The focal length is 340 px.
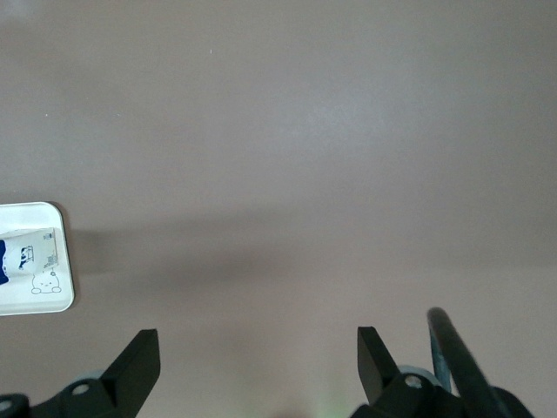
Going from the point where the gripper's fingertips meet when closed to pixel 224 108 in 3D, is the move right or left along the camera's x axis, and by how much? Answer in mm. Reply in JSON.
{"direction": "left", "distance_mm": 91}

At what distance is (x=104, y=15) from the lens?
588 millimetres

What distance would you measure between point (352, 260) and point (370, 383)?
530 millimetres

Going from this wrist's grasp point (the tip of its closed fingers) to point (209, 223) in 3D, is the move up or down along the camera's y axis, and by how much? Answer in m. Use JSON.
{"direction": "up", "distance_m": 0.035}

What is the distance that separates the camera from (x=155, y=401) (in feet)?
2.302

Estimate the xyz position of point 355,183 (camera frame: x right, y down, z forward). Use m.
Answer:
(0.139, -0.050, 0.625)

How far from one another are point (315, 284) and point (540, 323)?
0.455m

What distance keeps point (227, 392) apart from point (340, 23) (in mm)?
744

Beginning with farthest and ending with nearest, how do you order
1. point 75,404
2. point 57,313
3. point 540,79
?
1. point 57,313
2. point 540,79
3. point 75,404

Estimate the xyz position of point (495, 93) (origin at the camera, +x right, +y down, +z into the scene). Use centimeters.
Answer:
(38.5, -20.9, 59.6)

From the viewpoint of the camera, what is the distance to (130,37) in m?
0.593

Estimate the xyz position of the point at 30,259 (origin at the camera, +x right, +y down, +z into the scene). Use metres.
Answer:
(-0.437, 0.085, 0.582)

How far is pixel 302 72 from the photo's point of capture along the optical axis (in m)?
0.597

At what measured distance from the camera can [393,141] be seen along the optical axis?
61.2 centimetres

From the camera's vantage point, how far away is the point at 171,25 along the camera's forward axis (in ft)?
1.931

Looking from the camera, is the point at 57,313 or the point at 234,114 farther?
the point at 57,313

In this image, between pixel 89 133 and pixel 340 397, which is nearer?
pixel 89 133

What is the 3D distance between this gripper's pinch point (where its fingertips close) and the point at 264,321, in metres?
0.532

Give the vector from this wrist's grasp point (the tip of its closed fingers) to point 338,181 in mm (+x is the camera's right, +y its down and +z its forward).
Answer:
(118, -113, 461)

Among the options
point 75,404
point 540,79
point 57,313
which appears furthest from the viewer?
point 57,313

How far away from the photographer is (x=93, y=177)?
63.2 cm

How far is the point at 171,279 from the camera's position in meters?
0.660

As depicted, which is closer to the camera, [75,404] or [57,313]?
[75,404]

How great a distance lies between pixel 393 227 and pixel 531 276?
289mm

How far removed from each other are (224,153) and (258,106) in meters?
0.105

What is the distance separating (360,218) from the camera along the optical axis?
635mm

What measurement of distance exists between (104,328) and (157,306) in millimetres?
123
